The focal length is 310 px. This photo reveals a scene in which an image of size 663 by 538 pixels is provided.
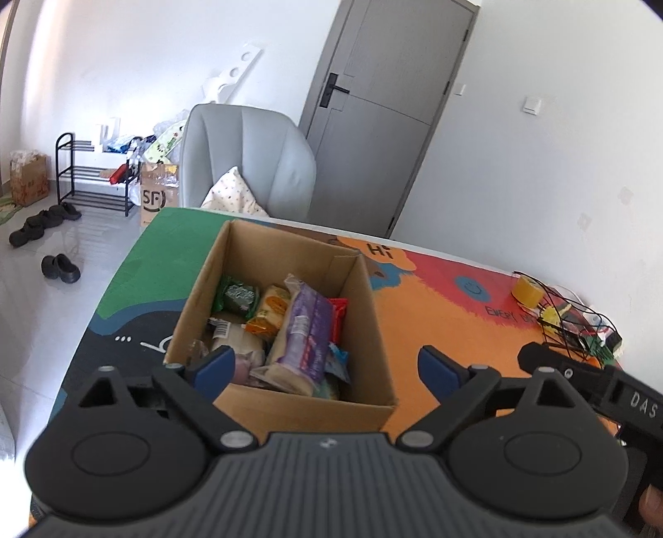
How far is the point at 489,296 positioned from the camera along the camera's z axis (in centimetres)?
61.3

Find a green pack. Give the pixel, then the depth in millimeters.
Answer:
(236, 295), 323 millimeters

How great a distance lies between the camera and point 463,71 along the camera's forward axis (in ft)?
5.116

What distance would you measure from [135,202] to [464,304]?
1951 mm

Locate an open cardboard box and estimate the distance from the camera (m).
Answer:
[365,315], 0.289 m

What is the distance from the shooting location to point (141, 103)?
145.9 centimetres

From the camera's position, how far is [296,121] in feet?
5.705

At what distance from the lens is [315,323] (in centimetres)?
26.9

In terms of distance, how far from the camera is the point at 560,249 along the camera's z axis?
909 millimetres

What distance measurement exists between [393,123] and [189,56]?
1.371 meters

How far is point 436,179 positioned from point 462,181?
0.931ft

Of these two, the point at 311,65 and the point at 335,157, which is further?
the point at 335,157

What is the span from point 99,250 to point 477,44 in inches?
103.01

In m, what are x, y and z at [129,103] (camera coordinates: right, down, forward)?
(-1.261, -1.102, 1.437)

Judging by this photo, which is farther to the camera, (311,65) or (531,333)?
(311,65)

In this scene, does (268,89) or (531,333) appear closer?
(531,333)

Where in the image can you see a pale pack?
(238, 344)

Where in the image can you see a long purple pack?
(309, 327)

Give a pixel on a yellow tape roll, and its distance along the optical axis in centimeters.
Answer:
(526, 290), 63.3 centimeters

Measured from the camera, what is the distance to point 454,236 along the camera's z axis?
1563 millimetres

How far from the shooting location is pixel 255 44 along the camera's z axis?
140.7 cm

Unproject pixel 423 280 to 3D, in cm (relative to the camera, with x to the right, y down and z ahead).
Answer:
(18.4, 0.7, 57.4)

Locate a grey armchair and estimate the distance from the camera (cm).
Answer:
[245, 166], 89.9 cm
